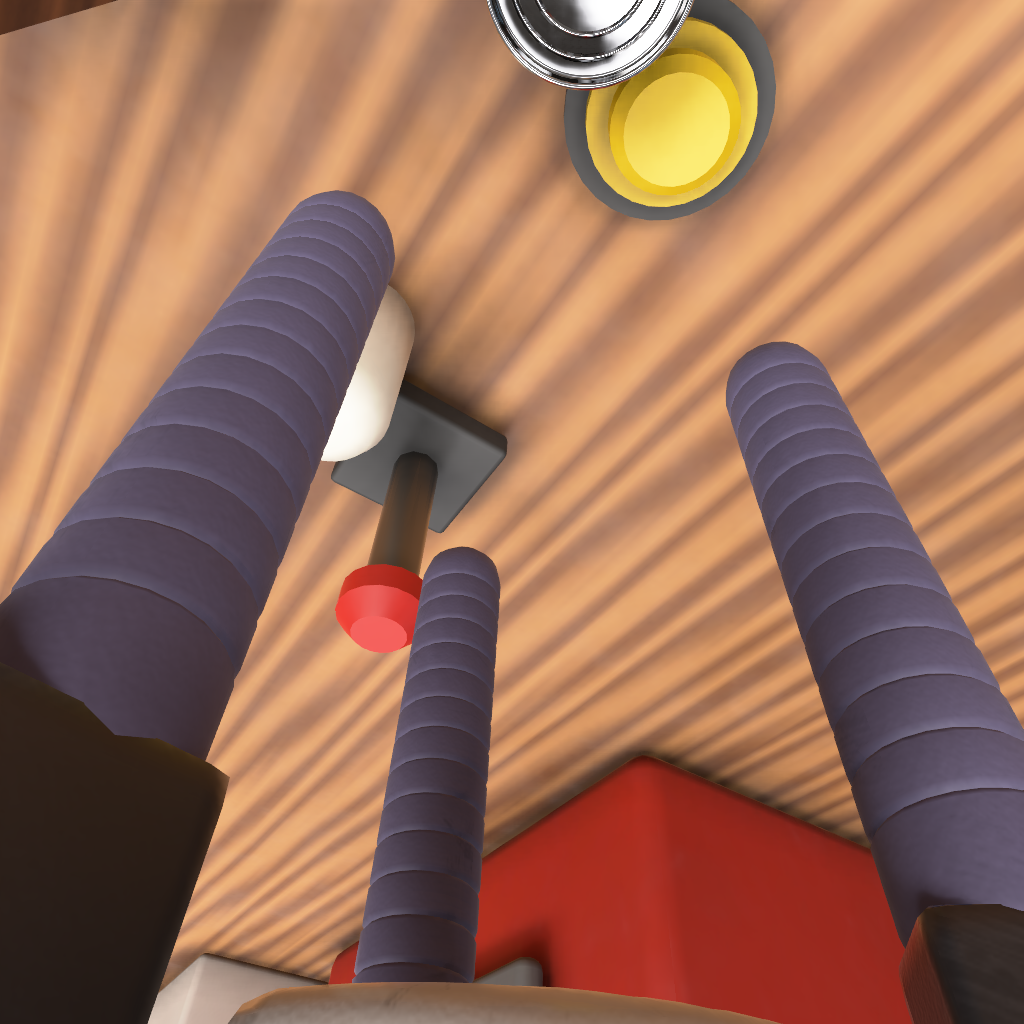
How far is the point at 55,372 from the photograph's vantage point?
32.8cm

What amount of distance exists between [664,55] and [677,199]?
4.6cm

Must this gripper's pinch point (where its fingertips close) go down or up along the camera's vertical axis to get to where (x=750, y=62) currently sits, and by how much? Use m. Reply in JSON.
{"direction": "up", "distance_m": 0.120}

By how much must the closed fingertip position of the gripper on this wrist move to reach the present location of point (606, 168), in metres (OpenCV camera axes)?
(0.029, -0.094, 0.107)

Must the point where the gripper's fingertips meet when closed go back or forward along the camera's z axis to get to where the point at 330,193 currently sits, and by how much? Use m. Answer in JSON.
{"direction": "back", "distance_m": 0.033}

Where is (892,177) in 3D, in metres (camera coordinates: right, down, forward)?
(0.135, -0.118, 0.261)

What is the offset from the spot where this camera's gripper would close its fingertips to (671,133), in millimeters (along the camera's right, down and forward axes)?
(46, -95, 86)

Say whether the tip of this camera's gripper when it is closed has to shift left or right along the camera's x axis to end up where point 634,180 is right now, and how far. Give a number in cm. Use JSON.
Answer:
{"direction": "right", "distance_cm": 3.6}

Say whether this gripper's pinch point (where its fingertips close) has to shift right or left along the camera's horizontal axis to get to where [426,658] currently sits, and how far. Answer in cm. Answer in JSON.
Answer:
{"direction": "left", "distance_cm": 1.9}

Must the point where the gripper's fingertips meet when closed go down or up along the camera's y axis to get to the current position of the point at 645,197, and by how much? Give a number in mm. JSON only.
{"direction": "up", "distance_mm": 87}

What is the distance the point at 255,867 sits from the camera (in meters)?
0.66

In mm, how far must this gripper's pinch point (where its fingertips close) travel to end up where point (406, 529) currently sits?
156

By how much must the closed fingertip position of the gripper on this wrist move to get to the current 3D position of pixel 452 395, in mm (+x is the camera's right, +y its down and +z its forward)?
(-29, -31, 188)

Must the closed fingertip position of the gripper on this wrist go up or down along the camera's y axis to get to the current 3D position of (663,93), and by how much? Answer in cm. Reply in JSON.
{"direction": "up", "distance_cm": 10.4}

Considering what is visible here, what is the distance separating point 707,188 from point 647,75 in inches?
1.78

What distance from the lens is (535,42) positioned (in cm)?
17.8

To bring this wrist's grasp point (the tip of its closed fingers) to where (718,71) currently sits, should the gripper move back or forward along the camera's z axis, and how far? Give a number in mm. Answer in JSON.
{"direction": "forward", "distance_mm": 78}

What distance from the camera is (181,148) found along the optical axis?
0.868ft

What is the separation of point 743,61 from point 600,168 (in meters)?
0.05

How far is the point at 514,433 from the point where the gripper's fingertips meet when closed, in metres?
0.20
